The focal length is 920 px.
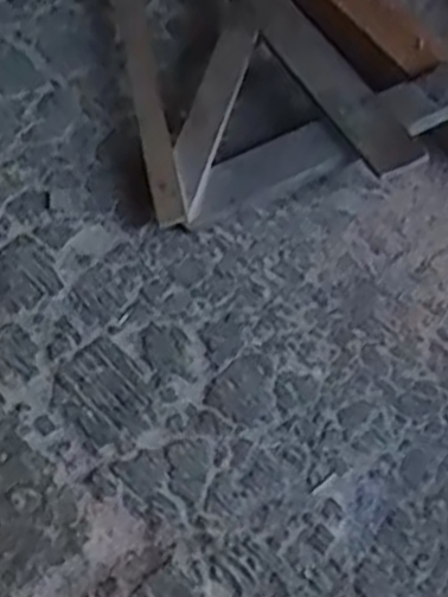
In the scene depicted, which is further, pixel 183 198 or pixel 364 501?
pixel 183 198

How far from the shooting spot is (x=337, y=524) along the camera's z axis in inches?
27.23

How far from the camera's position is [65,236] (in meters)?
0.853

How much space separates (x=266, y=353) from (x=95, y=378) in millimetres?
147

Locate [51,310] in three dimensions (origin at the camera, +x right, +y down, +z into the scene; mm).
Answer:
(-151, 11, 797)

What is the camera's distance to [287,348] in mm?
793

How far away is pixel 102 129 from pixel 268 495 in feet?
1.432

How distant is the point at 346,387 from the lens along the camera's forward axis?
2.532ft

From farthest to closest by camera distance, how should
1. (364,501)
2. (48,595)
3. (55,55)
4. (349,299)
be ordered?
1. (55,55)
2. (349,299)
3. (364,501)
4. (48,595)

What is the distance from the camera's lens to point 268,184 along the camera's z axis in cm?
88.9

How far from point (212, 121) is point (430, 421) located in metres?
0.359

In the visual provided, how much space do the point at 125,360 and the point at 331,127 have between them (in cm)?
30.5

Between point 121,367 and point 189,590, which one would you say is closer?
point 189,590

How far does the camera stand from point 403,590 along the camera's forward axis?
2.168 ft

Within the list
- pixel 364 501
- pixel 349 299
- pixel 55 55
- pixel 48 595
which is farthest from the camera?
pixel 55 55

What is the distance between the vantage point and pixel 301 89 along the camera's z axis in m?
0.928

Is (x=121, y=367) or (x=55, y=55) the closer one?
(x=121, y=367)

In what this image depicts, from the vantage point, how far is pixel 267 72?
3.255ft

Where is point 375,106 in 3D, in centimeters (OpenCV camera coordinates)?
(13.8, -17.6, 87.7)

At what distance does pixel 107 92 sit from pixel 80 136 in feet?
0.246

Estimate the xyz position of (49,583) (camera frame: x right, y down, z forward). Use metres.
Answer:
(-0.125, 0.205, 0.640)

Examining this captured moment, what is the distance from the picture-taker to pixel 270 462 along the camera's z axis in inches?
28.40

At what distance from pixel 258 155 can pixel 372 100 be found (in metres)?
0.119
